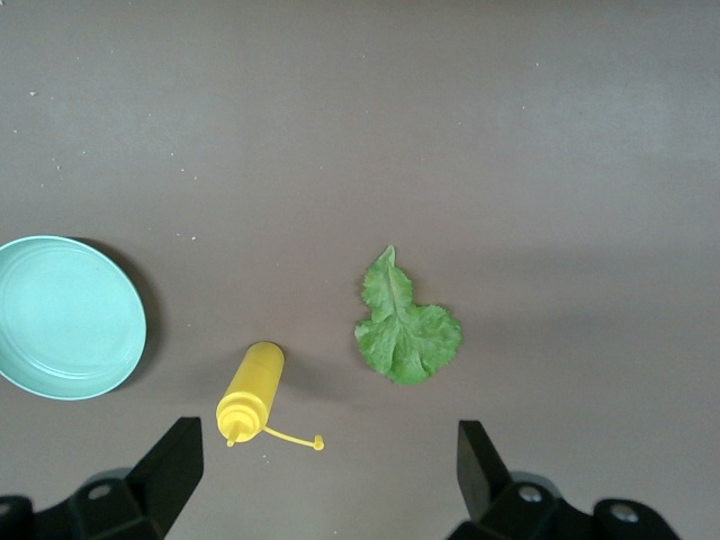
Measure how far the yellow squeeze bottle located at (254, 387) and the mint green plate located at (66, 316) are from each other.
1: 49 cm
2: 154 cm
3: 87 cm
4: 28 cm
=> 4: 28 cm
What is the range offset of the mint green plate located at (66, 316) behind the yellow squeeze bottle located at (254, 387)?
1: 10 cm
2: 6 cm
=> 1: 10 cm
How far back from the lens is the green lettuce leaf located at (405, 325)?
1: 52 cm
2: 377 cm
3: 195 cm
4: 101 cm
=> 1: 52 cm
